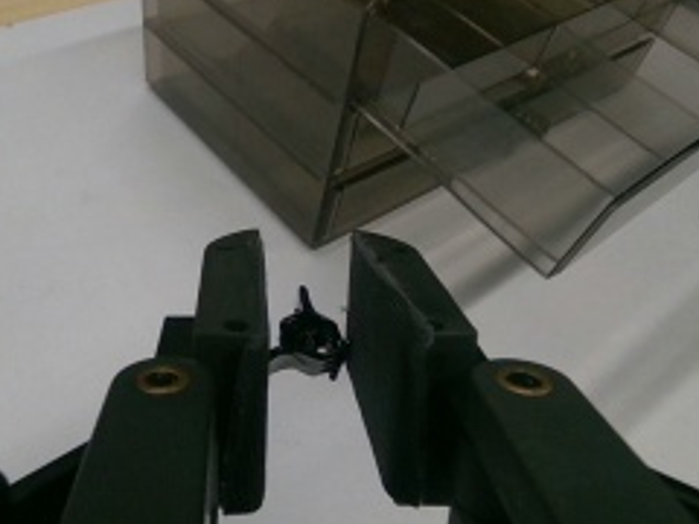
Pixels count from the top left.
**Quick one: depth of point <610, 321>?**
26.6 cm

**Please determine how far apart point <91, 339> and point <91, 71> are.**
16.6 cm

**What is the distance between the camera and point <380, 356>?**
9.4 cm

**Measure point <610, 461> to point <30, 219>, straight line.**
23.8 cm

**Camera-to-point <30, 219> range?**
24.2 cm

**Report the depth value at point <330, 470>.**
19.8 cm

